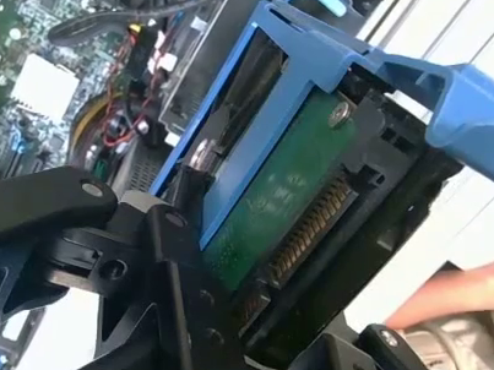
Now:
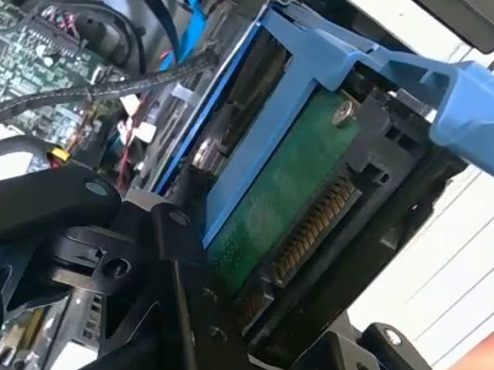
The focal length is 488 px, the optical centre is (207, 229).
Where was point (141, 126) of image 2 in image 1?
[165, 57]
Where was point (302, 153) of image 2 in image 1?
on the gripper
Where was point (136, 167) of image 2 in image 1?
[161, 90]
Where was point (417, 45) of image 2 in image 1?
out of view
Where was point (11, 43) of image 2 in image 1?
out of view
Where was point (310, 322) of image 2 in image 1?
on the gripper
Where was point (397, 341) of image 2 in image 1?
on the gripper
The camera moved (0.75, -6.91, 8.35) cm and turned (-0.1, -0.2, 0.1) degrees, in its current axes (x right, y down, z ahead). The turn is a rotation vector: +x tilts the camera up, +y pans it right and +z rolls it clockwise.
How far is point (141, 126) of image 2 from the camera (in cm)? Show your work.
Same point in image 1: (165, 57)
Lens distortion: small
With the camera's turn undone = (165, 57) rotated by (0.1, 0.2, -0.1) degrees = (166, 56)
Parallax in y = 56 − 126 = -70 px
Pixels from centre = 56 − 229 = -173 px
Depth = (focal length × move down − pixels from centre × move ahead) / parallax = (488 × (-6.91) − (-173) × 8.35) / (-70) = (-3372.08 − (-1444.55)) / (-70) = -1927.53 / (-70) = 27.5 cm
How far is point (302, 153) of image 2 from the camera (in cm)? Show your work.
Same point in image 1: it moves with the camera, so can't triangulate
Depth ≈ 10.9 cm
